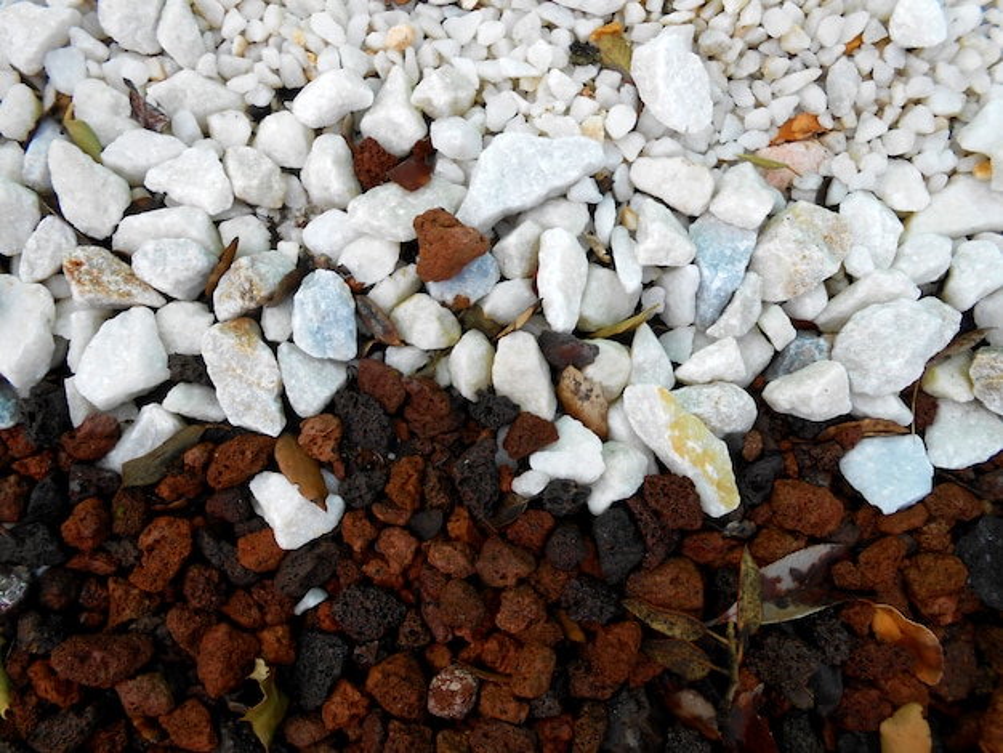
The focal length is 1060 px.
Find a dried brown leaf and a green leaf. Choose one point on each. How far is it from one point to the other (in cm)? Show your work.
Dried brown leaf: at (159, 459), depth ≈ 45.4 cm
Green leaf: at (266, 705), depth ≈ 43.8 cm
Gap across the image ≈ 11.3 cm
Depth gap = 45.4 - 43.8 = 1.6 cm
Distance = √(gap across the image² + depth gap²) = √(11.3² + 1.6²) = 11.4 cm
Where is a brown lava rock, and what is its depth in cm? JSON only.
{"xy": [446, 245], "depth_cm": 44.9}
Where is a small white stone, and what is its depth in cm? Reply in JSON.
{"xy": [244, 375], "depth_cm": 45.8}
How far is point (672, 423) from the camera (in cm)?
45.2
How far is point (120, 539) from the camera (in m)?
0.453
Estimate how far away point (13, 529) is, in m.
0.450
